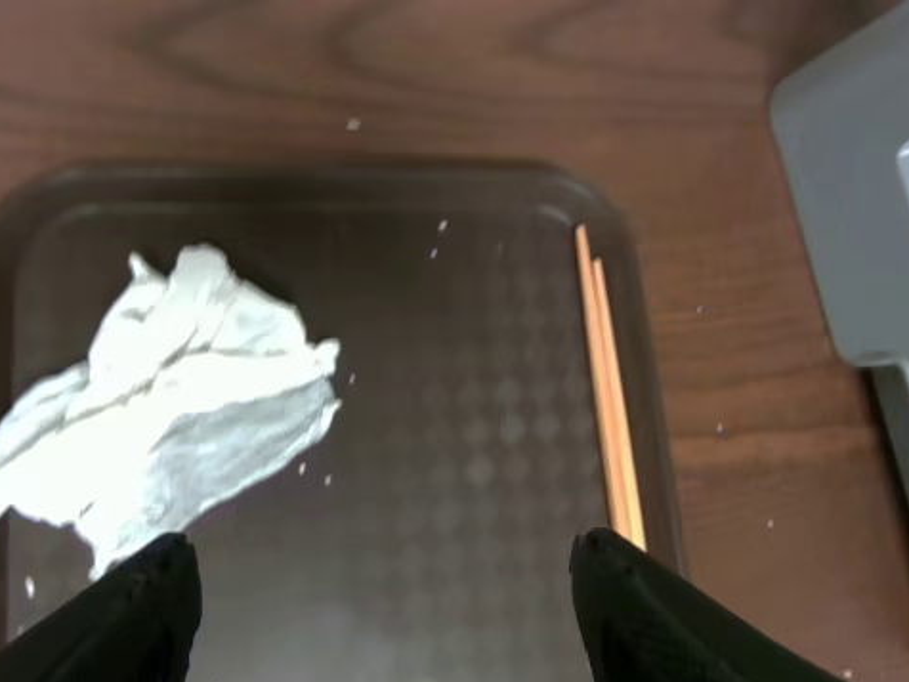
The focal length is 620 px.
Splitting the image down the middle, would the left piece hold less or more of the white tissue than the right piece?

More

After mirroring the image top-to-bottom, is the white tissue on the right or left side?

Left

